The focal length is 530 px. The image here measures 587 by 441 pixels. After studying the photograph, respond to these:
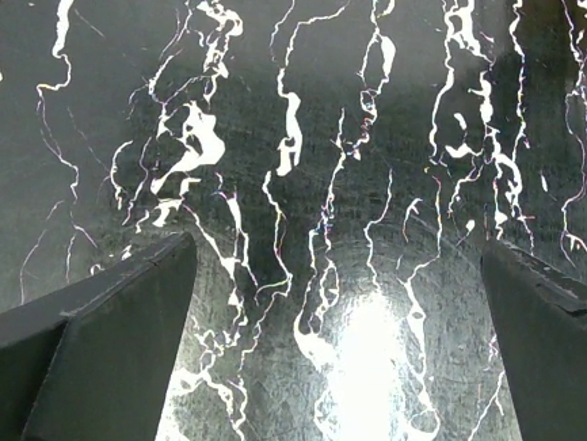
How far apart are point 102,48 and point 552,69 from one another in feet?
0.957

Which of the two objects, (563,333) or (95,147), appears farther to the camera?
(95,147)

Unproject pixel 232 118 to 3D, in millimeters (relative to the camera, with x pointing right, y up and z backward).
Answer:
(-36, 62, -322)

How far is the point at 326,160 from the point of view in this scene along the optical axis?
324 mm

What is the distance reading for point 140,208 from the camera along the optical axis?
1.030 feet

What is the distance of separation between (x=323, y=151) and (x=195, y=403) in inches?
6.37

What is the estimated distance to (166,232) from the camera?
1.028ft

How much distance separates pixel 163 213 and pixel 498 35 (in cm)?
24.6

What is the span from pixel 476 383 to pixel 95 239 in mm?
238

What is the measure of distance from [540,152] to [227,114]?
0.204 m

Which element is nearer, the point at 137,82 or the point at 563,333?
the point at 563,333

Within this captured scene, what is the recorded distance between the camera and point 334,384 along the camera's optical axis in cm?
31.1

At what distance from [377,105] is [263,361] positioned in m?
0.169

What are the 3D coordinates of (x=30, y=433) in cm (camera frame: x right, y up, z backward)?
(-3.6, -2.9, -7.8)

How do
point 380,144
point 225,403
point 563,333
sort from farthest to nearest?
point 380,144
point 225,403
point 563,333

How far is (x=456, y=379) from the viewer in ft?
1.035

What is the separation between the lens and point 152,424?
12.5cm

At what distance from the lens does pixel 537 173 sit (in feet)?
1.088

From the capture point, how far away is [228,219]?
1.038 ft

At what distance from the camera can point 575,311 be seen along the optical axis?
90 mm

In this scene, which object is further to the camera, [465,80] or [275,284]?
[465,80]

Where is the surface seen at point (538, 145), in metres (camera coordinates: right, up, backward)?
(0.163, 0.049, -0.334)

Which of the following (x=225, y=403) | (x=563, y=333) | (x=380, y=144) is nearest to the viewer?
(x=563, y=333)
